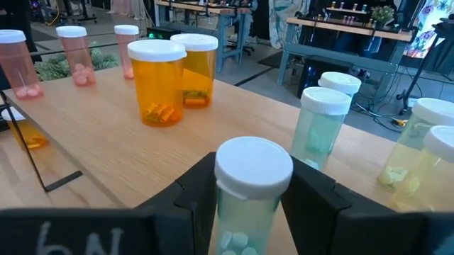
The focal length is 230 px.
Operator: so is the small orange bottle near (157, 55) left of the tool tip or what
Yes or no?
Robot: yes
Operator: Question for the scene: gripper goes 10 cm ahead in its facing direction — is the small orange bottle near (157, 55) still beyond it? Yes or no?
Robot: no
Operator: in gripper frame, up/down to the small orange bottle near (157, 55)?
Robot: up 4.5 cm
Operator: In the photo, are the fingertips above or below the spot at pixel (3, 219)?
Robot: above
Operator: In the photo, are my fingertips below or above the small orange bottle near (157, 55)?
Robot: below
